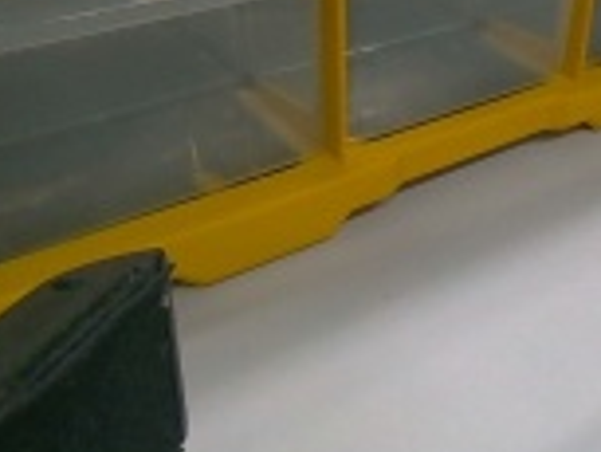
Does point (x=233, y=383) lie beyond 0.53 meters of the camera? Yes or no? no
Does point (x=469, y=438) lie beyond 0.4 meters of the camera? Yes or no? no
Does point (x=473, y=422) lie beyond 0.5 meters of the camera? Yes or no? no
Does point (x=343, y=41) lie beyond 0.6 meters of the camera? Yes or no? no
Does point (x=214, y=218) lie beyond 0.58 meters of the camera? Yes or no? no
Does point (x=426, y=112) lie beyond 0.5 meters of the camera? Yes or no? no
